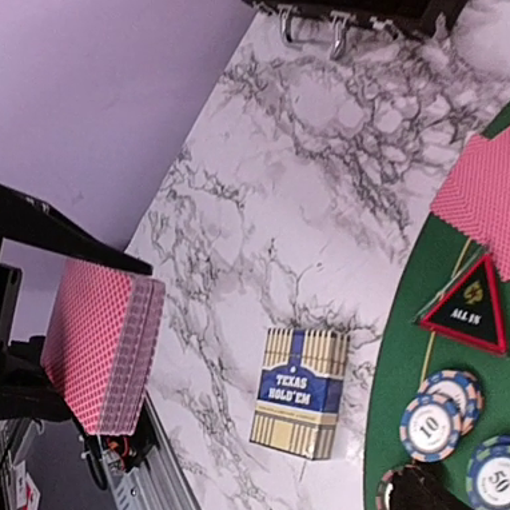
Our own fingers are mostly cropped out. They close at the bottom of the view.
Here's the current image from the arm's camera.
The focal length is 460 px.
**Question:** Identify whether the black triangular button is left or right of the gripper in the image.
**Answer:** Right.

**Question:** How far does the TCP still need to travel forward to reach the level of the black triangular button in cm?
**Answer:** Approx. 14.1 centimetres.

